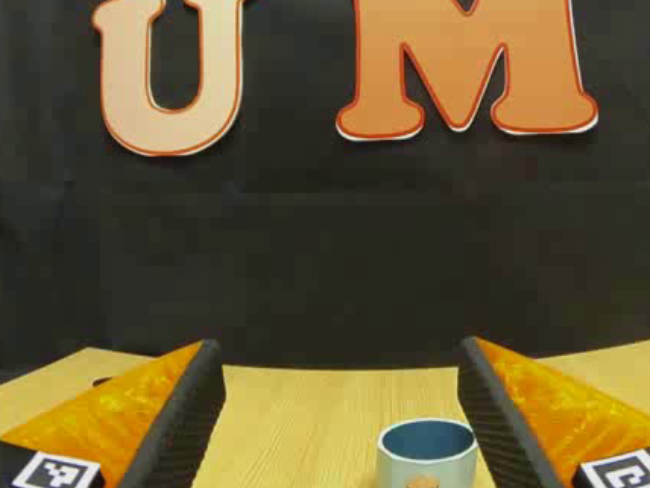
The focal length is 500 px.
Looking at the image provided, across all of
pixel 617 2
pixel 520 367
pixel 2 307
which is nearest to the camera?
pixel 520 367

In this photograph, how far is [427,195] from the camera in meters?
0.632

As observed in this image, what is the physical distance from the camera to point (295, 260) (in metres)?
0.690

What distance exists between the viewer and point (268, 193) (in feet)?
2.193

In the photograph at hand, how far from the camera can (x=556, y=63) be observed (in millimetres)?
554

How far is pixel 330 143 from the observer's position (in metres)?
0.634

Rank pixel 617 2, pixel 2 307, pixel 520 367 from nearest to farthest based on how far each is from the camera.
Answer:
1. pixel 520 367
2. pixel 617 2
3. pixel 2 307

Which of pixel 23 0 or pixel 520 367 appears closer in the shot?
pixel 520 367

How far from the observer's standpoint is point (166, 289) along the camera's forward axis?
740 millimetres

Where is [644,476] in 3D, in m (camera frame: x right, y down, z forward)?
(0.052, 0.049, 0.061)

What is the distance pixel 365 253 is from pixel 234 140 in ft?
0.835

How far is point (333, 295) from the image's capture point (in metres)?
0.697

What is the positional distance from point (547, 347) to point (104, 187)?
739 millimetres

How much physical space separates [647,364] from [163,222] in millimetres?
731

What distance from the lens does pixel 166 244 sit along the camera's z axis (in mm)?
719

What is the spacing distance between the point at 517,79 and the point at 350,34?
0.237 meters

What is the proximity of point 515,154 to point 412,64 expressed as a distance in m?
0.194

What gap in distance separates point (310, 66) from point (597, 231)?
19.04 inches

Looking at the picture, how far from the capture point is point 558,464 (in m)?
0.076

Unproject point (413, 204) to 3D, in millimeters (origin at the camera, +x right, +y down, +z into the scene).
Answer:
(119, -58, 639)

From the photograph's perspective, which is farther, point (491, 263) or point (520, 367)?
point (491, 263)

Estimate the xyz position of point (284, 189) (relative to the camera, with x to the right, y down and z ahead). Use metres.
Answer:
(-0.056, -0.084, 0.662)
